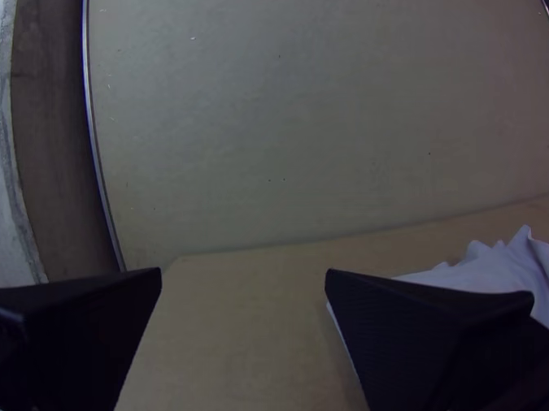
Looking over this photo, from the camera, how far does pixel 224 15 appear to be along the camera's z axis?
49.1 cm

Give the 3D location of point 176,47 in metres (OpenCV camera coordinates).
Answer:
(-0.200, -0.341, 0.506)

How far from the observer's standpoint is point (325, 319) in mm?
294

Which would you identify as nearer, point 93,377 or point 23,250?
point 93,377

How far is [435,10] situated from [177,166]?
725 mm

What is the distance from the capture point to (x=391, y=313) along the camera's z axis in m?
0.066

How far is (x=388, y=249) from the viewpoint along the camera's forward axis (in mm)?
448

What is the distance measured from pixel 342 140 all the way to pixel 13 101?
0.668 metres

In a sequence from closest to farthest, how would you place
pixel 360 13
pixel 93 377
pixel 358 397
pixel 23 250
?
pixel 93 377, pixel 358 397, pixel 23 250, pixel 360 13

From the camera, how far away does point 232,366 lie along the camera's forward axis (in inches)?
9.29

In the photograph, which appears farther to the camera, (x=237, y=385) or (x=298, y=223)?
(x=298, y=223)

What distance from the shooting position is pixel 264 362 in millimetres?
238

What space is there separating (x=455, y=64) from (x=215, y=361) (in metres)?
0.736

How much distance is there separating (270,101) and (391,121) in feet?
0.843

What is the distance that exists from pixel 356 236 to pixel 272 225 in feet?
0.576

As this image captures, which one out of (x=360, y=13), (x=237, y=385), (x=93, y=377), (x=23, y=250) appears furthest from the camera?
(x=360, y=13)

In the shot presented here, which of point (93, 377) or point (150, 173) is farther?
point (150, 173)

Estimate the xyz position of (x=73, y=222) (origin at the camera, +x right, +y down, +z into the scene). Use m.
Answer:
(-0.434, 0.038, 0.499)

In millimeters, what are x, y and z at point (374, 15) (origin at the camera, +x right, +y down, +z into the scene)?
(234, -416, 486)

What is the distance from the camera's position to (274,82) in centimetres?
52.6

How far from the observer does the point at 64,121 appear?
0.480 meters

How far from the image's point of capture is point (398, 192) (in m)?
0.570

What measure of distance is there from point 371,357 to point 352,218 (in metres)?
0.531
